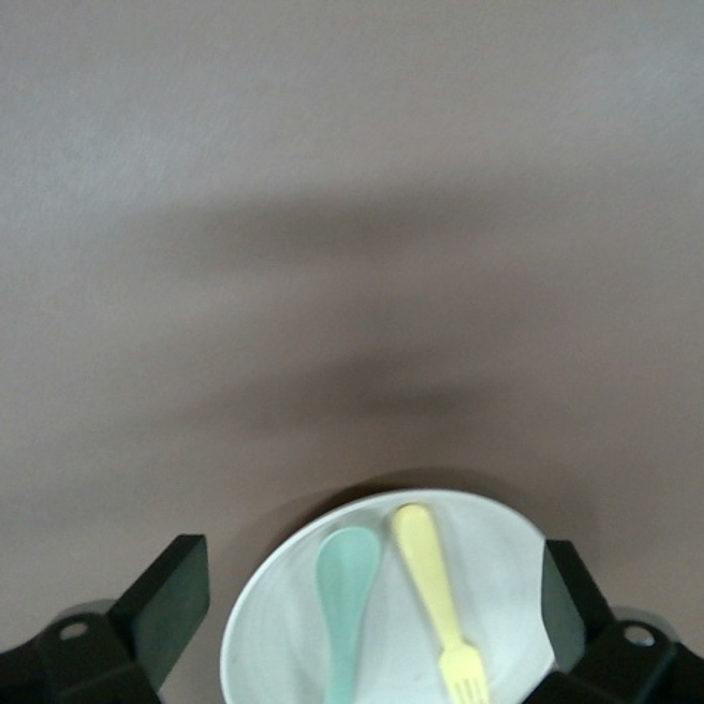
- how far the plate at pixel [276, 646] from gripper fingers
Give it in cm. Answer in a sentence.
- Measured at the fingertips, my distance to the plate at pixel [276, 646] is 20.1 cm.
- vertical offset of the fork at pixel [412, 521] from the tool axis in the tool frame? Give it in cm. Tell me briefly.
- It's 4.2 cm down.
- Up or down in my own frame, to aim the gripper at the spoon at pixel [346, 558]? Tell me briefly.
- It's down.
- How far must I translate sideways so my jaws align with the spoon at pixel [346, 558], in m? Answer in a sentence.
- I need to move sideways to line up with the spoon at pixel [346, 558], and the move is 0.026 m to the left.
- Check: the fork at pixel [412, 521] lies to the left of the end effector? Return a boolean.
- false
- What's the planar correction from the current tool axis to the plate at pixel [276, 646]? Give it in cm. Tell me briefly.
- It's 6.8 cm to the left and 11.6 cm down.
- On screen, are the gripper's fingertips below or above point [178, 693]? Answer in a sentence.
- In the picture, the gripper's fingertips are above point [178, 693].
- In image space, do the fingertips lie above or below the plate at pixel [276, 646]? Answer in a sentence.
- The fingertips appear above the plate at pixel [276, 646] in the picture.
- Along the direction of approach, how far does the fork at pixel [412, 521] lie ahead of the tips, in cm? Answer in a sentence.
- The approach depth from the fingertips to the fork at pixel [412, 521] is about 14.9 cm.
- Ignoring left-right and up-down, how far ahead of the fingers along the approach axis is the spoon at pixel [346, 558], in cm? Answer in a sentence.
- The axial distance from the jaws to the spoon at pixel [346, 558] is 14.6 cm.
